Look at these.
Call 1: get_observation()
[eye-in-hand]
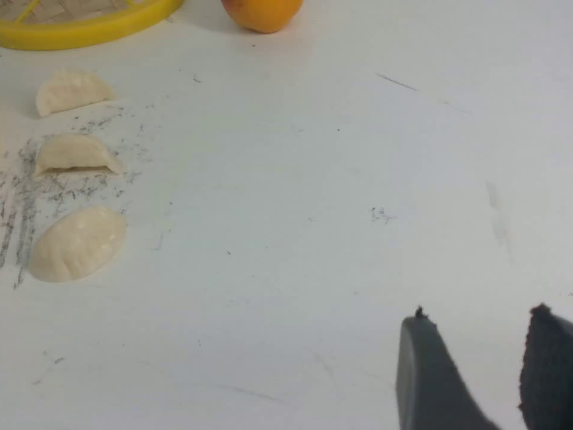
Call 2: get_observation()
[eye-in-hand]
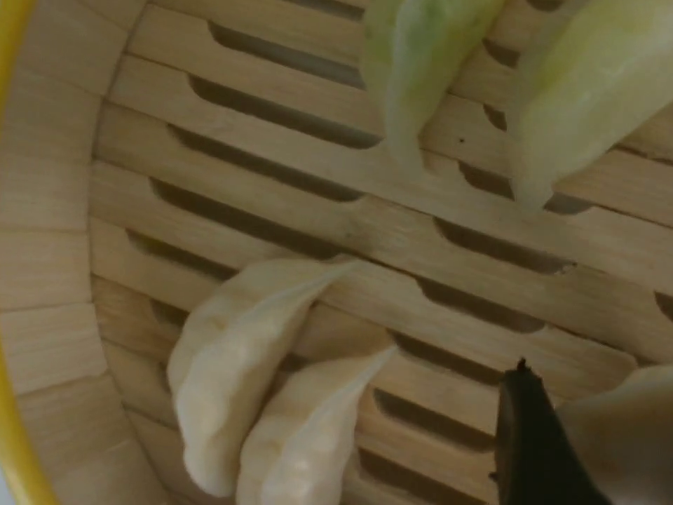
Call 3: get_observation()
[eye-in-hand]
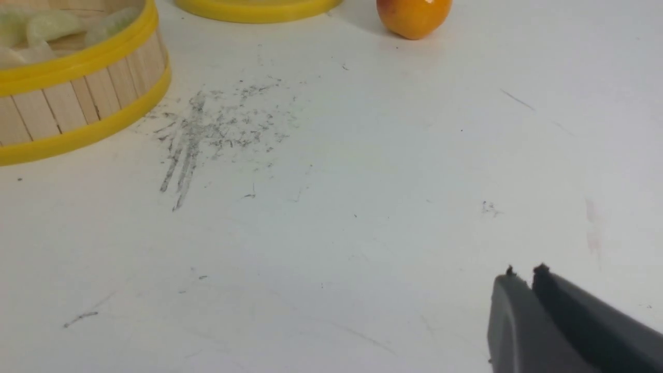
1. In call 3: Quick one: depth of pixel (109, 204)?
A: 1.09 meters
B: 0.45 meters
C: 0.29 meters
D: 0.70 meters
C
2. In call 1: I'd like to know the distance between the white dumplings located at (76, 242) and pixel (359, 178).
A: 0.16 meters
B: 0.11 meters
A
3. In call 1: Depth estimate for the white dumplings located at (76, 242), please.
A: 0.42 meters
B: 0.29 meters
B
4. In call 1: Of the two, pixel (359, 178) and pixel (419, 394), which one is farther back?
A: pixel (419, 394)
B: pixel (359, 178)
B
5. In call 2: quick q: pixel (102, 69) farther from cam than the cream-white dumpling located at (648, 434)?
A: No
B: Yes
B
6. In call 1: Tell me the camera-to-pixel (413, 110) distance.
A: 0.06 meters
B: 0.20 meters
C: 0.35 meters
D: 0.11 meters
C
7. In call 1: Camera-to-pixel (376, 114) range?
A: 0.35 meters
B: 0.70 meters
A
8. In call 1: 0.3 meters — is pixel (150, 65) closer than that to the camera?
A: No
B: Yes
A
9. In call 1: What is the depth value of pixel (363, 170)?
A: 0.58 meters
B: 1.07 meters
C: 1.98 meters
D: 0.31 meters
D
